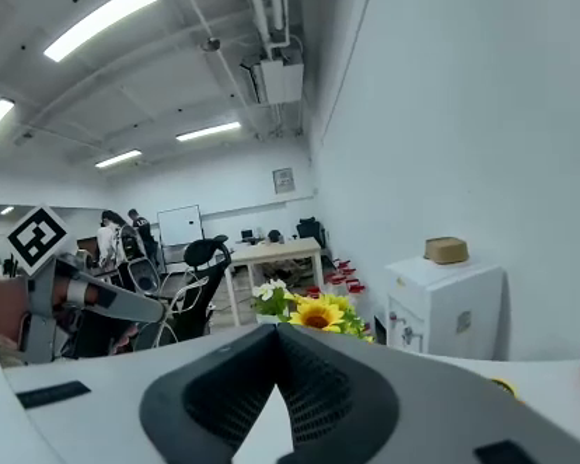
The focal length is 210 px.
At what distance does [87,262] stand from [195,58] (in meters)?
3.417

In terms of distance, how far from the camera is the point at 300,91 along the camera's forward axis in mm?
2809

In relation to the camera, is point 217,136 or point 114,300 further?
point 217,136

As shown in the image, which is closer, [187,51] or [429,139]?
[429,139]

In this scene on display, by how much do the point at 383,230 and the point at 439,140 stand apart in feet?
2.758

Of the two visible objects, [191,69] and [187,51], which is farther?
[191,69]

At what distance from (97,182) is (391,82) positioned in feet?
21.608

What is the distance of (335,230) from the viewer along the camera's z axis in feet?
10.601

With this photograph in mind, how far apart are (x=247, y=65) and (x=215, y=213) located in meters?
3.449

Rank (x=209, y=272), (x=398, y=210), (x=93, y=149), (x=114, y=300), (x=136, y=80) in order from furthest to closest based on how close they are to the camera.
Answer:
(x=93, y=149) → (x=136, y=80) → (x=398, y=210) → (x=209, y=272) → (x=114, y=300)

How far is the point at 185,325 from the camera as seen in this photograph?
1.035 m

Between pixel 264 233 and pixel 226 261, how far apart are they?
3859 mm

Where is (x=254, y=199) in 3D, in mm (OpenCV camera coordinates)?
(-845, -763, 4925)

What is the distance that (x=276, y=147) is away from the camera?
4879 millimetres

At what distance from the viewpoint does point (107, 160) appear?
3.643 metres

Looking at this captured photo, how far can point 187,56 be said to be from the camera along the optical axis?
2194 mm

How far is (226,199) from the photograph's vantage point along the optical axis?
4.895 m

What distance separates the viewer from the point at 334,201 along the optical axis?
3.036 meters

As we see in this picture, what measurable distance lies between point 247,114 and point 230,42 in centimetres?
164.3

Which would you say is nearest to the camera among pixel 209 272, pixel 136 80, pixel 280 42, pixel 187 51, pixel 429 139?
pixel 429 139

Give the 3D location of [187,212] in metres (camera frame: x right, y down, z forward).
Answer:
(-2.530, -0.466, 4.853)

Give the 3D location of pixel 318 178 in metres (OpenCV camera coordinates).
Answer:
(0.569, -1.041, 4.068)

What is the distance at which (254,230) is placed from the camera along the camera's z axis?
497.8 cm
